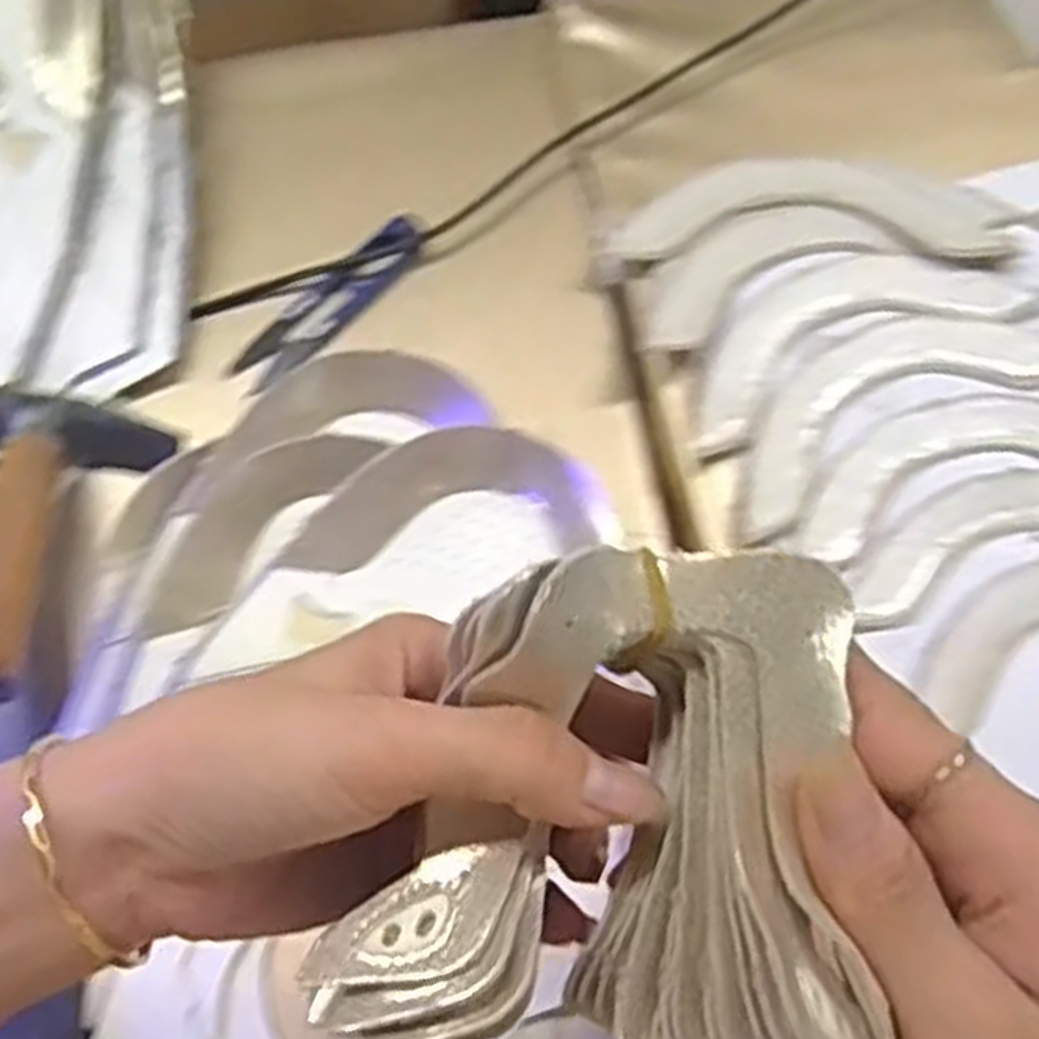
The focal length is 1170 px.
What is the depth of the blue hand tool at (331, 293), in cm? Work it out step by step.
Opposite edges: (234, 375), (415, 218)
True size across the line of sight: about 10.0 cm
Apparent size = sqrt((415 - 234)^2 + (375 - 218)^2) = 240 px
Depth = focal length * true size / apparent size = 1170 * 10.0 / 240 = 48.8 cm
